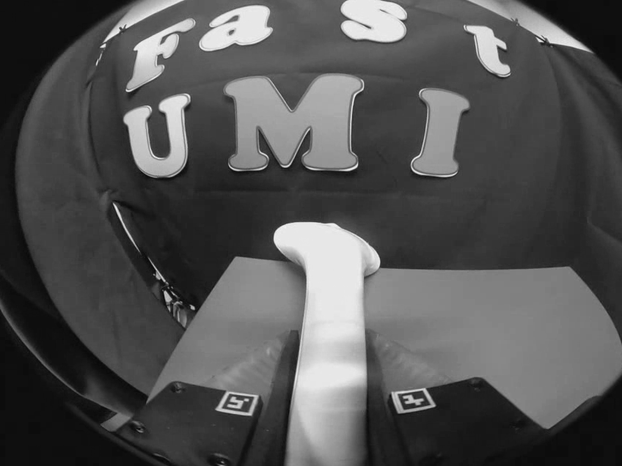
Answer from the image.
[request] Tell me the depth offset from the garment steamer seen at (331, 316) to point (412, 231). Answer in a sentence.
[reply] In this image, point (412, 231) is behind the garment steamer seen at (331, 316) by roughly 0.615 m.
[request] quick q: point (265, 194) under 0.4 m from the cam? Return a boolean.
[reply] False
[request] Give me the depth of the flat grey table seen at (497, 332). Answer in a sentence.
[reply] The flat grey table seen at (497, 332) is at a depth of 0.192 m.
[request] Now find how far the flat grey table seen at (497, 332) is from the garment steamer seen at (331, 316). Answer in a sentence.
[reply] The distance from the garment steamer seen at (331, 316) to the flat grey table seen at (497, 332) is 0.229 m.
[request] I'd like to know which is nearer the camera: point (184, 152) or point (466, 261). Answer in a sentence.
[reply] Weighing point (184, 152) against point (466, 261) for camera distance, the nearer is point (184, 152).
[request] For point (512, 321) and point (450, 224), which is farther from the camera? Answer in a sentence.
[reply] In this photo, of point (512, 321) and point (450, 224), the more distant one is point (450, 224).
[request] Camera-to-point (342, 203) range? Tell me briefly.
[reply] Point (342, 203) sits 0.693 m from the camera.
